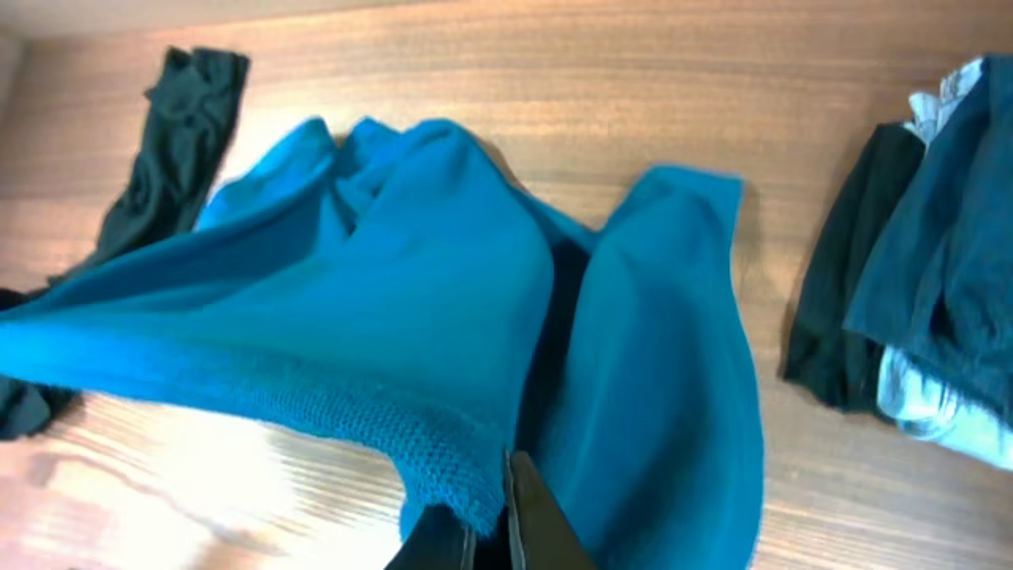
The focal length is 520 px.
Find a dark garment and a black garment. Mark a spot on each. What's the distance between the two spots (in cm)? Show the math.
Dark garment: pixel (831, 363), depth ≈ 40.7 cm
Black garment: pixel (195, 94), depth ≈ 66.3 cm
Offset in the image plane ≈ 73.2 cm
Depth offset = 66.3 − 40.7 = 25.6 cm
Distance = √(offset in the image plane² + depth offset²) = √(73.2² + 25.6²) = 77.5 cm
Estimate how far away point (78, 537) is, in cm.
60.1
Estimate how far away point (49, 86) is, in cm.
80.0
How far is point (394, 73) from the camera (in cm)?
61.7
